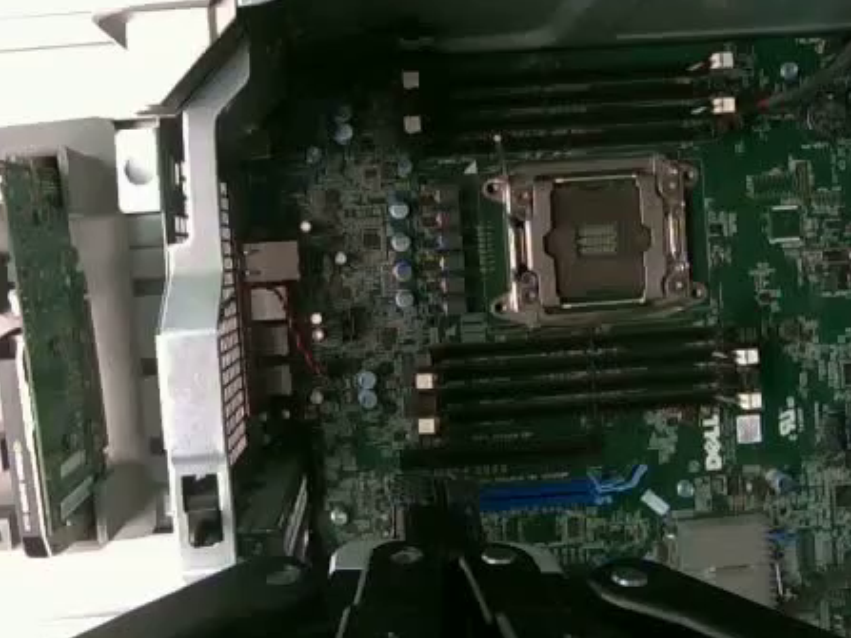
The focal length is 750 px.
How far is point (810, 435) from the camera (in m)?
0.36
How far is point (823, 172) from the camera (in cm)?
35.6
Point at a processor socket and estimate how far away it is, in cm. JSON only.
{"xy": [598, 246], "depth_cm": 35.1}
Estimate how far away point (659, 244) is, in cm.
35.0
